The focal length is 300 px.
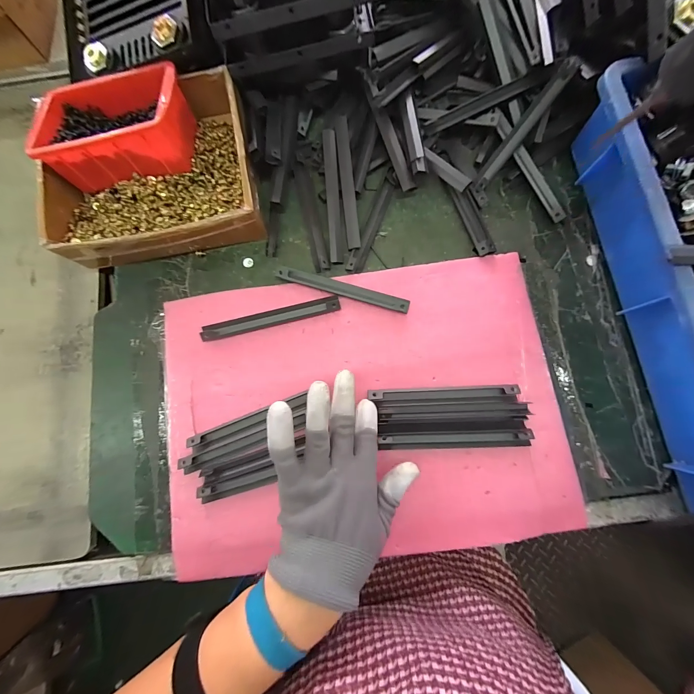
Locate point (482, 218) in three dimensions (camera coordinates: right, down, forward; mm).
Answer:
(151, -143, 338)

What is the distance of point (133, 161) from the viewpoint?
1.010ft

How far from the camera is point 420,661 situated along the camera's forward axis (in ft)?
0.658

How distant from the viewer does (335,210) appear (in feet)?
1.102

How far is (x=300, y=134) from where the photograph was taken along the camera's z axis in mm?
358

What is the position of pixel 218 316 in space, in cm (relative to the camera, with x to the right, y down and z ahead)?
(-13.5, -3.2, 32.1)

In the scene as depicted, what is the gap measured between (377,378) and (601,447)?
0.227 m

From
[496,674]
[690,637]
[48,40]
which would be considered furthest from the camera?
[690,637]

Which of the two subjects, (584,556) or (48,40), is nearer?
(48,40)

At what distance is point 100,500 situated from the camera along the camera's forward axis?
30.9cm

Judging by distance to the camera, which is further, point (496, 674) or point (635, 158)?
point (635, 158)

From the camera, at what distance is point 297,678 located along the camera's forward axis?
0.725 feet

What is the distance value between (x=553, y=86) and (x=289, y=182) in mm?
294

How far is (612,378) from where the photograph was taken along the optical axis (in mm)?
308

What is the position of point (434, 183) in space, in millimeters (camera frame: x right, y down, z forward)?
(102, -190, 354)

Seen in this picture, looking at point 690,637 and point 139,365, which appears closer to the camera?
point 139,365

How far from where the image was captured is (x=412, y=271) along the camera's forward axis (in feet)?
1.092

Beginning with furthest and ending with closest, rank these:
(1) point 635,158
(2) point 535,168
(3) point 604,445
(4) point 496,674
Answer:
(2) point 535,168 > (3) point 604,445 > (1) point 635,158 > (4) point 496,674

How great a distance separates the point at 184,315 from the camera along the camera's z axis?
323mm

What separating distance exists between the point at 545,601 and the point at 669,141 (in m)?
1.194

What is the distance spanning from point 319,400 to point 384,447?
0.354ft

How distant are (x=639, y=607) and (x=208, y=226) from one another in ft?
4.791

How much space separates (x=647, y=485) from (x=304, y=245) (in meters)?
0.421
